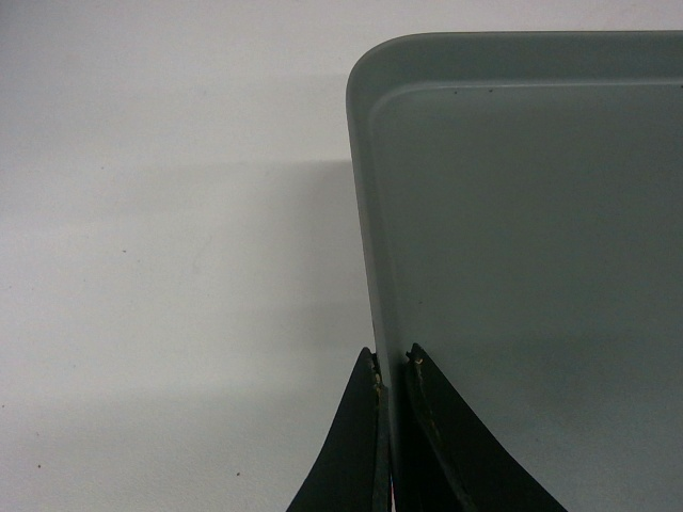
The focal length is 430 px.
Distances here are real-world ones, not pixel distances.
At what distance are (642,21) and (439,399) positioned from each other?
343 millimetres

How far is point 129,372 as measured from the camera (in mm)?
158

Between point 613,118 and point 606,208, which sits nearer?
point 606,208

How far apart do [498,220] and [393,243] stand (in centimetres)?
3.3

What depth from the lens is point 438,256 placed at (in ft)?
0.393

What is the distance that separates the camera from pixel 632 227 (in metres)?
0.129

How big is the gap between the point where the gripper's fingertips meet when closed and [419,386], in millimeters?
18

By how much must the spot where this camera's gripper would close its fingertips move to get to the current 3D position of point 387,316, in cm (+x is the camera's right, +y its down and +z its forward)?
(0.2, -0.9, 1.2)

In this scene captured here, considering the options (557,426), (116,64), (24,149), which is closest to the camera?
(557,426)

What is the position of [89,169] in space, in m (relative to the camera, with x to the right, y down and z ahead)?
(-0.128, -0.046, 0.212)

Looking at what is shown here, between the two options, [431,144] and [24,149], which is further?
[24,149]

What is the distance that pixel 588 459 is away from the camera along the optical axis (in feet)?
0.311

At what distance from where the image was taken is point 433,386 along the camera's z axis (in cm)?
8.2

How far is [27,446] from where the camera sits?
14.4 centimetres

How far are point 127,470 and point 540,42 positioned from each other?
208 mm

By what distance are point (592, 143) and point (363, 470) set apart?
0.455ft

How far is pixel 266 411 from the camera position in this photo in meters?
0.150

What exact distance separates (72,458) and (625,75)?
0.804 ft

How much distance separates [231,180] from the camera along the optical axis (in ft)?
0.689

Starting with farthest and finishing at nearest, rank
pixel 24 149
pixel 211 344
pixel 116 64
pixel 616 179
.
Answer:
1. pixel 116 64
2. pixel 24 149
3. pixel 211 344
4. pixel 616 179

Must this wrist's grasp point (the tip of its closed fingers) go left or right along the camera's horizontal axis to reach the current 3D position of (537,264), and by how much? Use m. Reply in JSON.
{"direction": "right", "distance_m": 0.044}

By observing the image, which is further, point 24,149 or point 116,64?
point 116,64

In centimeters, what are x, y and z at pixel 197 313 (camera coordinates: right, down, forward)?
(-6.0, 2.0, 17.1)

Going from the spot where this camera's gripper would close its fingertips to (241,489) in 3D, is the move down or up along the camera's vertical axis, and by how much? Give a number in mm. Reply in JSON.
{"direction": "down", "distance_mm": 51}

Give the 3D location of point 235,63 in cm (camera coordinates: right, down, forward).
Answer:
(-6.8, -12.0, 25.9)

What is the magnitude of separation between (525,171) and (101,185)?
18.9 centimetres

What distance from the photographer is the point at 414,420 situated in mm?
82
